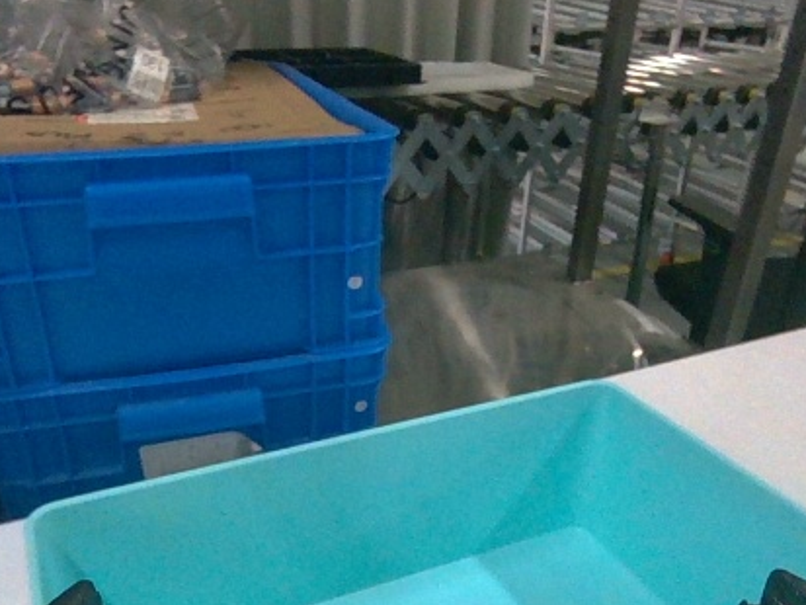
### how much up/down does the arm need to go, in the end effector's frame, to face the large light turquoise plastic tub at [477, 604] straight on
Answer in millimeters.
down by 243 millimetres

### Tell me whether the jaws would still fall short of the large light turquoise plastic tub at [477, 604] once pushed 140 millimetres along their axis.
yes

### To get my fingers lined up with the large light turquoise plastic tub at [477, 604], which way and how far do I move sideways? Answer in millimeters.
right by 55 millimetres

